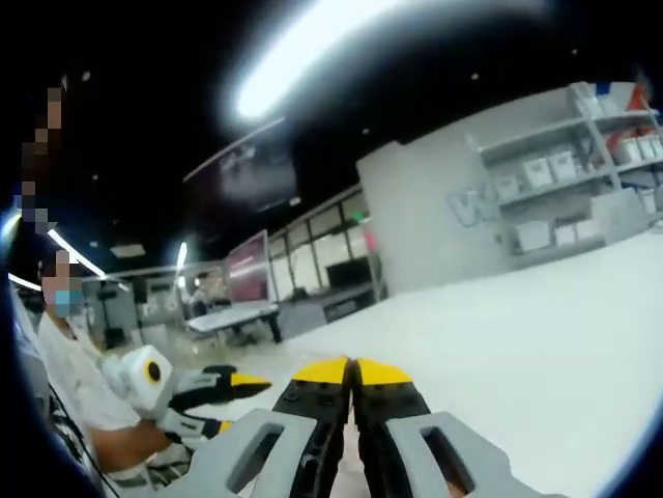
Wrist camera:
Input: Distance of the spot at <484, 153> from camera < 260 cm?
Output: yes
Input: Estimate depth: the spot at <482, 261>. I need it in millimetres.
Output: I'd estimate 2419 mm.
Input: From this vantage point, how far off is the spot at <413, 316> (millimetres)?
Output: About 698 mm from the camera.
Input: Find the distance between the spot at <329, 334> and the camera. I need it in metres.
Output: I'd estimate 0.717 m.
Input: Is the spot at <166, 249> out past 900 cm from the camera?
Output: no
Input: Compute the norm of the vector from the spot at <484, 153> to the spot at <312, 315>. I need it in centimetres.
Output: Close to 261.1 cm.
